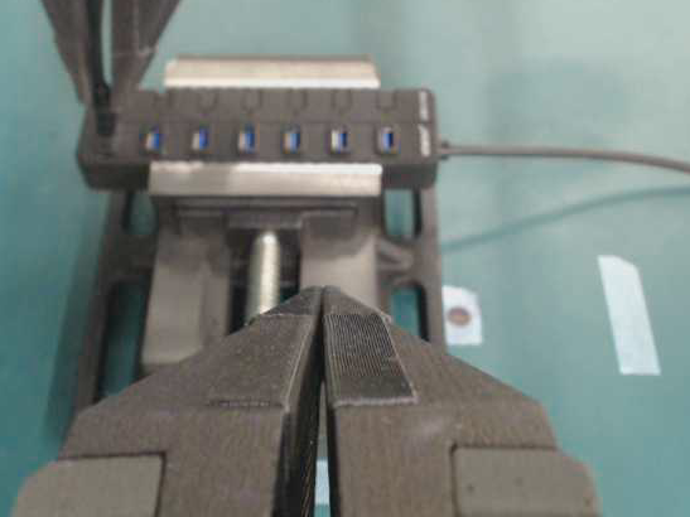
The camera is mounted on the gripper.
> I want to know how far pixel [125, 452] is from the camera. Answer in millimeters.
Close to 61 mm.
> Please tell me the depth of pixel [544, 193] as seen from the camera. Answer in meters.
Approximately 0.39 m.
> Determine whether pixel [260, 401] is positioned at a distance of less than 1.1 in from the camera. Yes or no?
no
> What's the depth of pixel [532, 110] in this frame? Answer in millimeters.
That's 421 mm.
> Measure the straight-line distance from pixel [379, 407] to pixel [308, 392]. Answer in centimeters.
Looks like 2 cm.
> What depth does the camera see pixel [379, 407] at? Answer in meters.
Pixel [379, 407] sits about 0.07 m away.
